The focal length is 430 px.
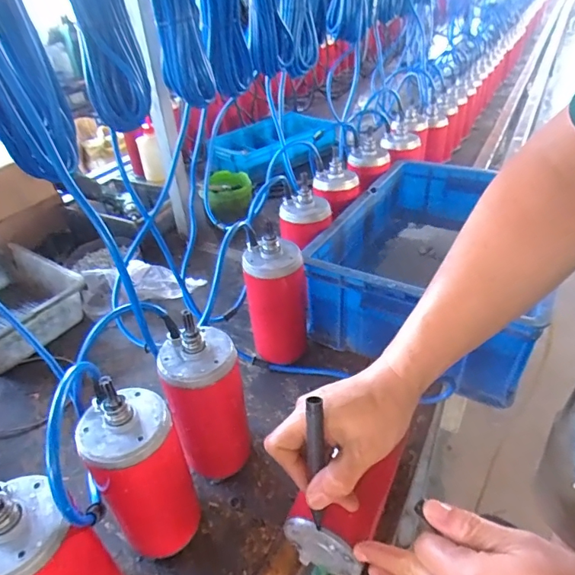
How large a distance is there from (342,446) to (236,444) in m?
0.155

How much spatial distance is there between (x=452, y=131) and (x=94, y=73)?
36.10 inches

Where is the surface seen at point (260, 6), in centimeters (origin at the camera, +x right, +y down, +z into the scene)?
(-4.0, -40.4, 63.6)

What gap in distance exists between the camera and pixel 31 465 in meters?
0.510

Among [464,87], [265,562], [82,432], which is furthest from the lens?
[464,87]

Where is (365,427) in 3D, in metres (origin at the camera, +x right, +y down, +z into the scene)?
(0.062, 0.112, 0.346)

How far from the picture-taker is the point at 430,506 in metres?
0.320

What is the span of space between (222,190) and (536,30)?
223.4cm

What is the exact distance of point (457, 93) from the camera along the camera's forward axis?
1153 mm

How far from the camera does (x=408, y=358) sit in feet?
1.212

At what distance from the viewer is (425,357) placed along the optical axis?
14.53 inches

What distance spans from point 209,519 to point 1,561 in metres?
0.221

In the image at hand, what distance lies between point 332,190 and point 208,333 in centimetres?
38.1

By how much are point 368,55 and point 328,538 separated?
3.616ft

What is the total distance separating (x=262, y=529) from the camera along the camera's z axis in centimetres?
43.8

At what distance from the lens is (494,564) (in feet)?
0.902

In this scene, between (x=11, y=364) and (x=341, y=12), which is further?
(x=341, y=12)

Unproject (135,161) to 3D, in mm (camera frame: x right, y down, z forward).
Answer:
(-384, -316, 1087)

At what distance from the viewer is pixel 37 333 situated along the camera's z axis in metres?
0.656

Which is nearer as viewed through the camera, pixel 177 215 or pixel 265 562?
pixel 265 562

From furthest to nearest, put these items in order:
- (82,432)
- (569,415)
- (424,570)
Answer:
(569,415), (82,432), (424,570)

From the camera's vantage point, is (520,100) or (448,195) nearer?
(448,195)

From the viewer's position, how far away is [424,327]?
37.4 cm
